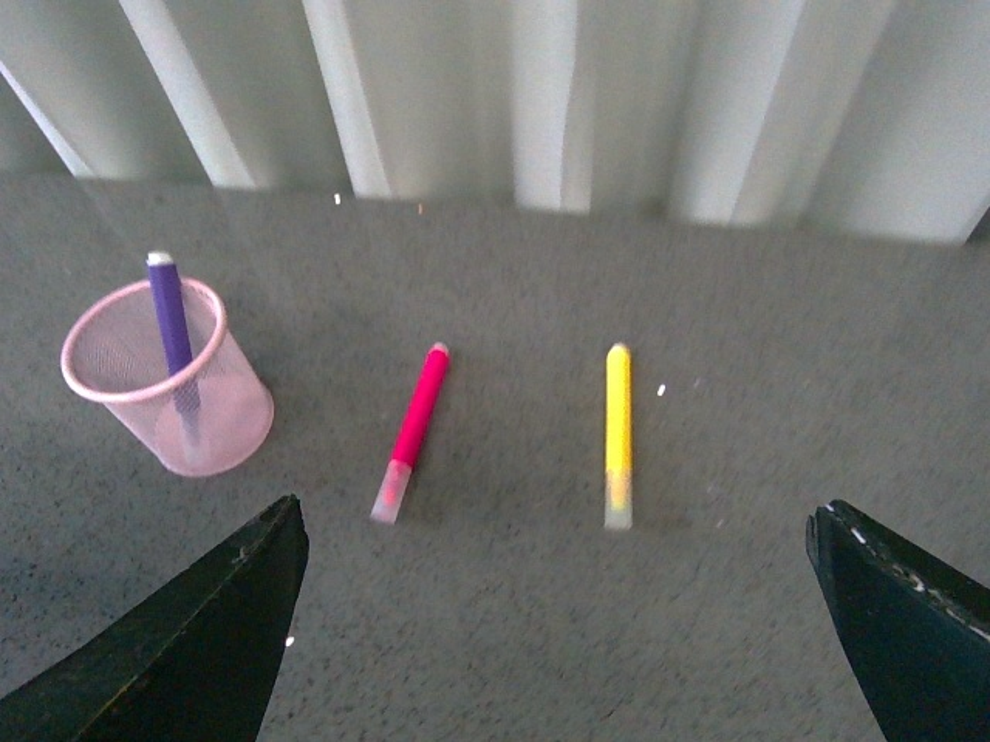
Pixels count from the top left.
lateral move to align with the pink cup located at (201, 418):
Left: 177 mm
the pink pen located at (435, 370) depth:
419 mm
the pink cup forward distance from tips along the gripper's pointing direction:
215 mm
